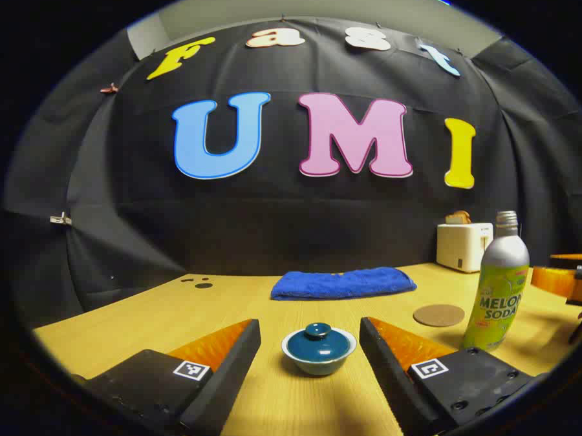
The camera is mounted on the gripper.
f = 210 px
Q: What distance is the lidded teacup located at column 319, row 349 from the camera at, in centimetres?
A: 15.6 cm
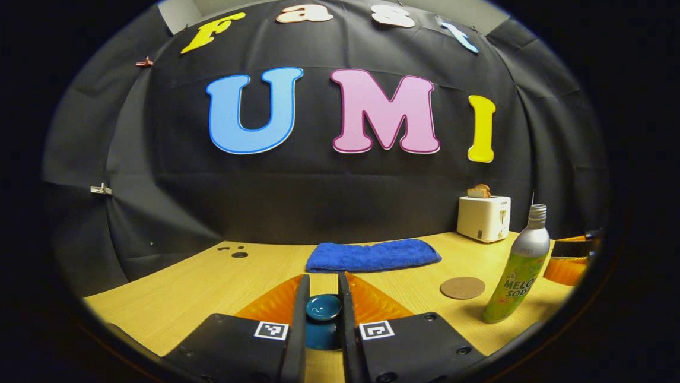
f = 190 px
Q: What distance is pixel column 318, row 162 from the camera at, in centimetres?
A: 55.3 cm
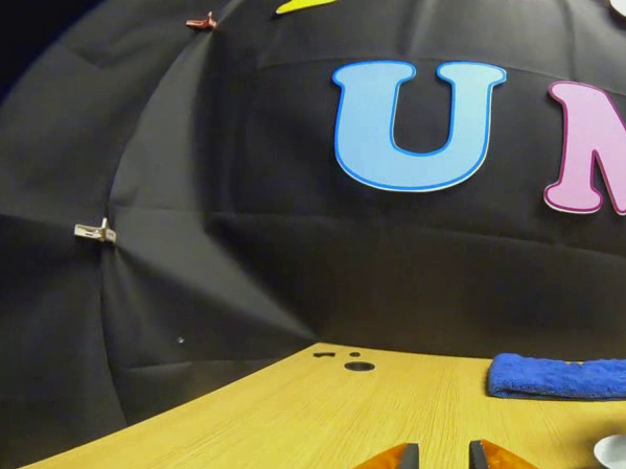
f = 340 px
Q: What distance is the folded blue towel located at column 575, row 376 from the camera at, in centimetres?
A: 34.2 cm
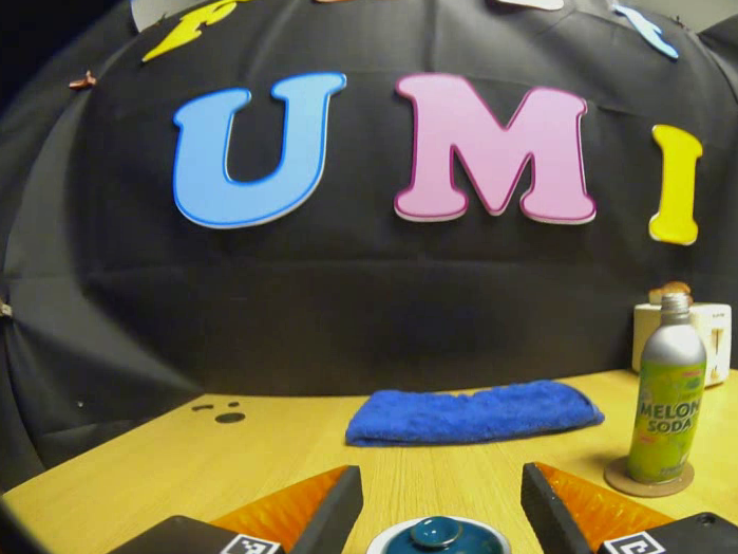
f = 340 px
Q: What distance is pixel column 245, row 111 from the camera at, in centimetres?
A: 52.4 cm
